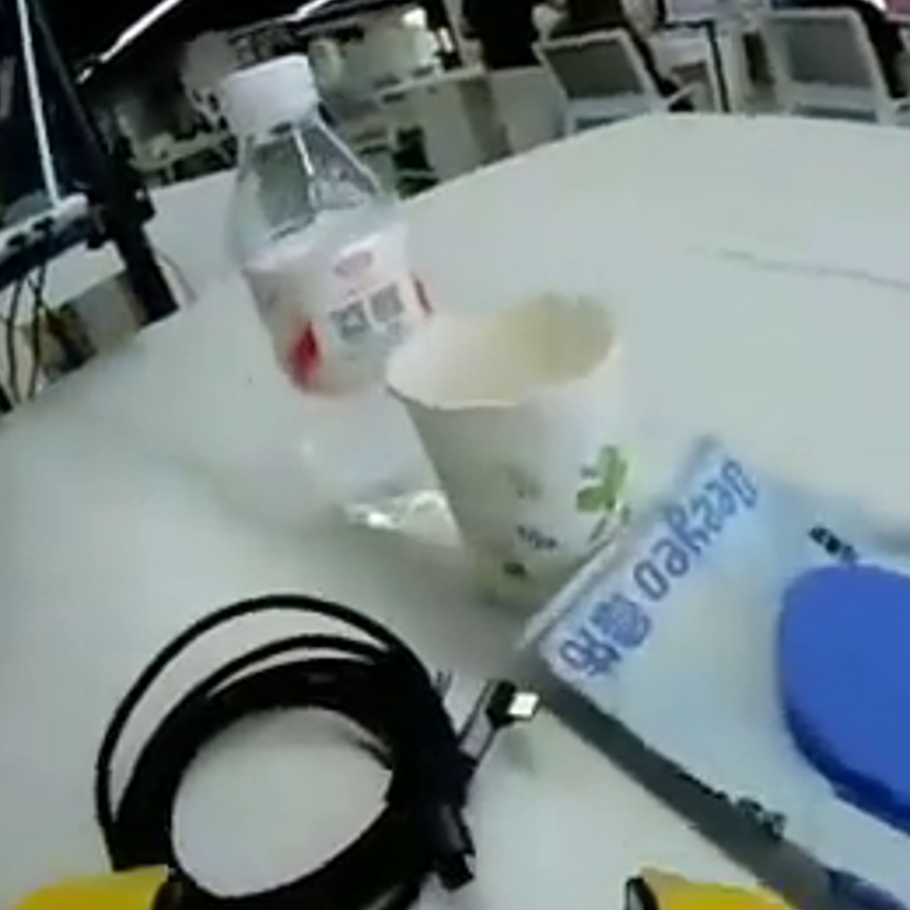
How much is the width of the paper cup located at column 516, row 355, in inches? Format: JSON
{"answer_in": 2.1}
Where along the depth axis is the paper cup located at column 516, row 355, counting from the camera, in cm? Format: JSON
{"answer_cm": 21.8}
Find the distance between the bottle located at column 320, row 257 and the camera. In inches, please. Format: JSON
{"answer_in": 8.6}
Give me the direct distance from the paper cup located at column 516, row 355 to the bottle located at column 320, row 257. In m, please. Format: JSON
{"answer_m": 0.069}
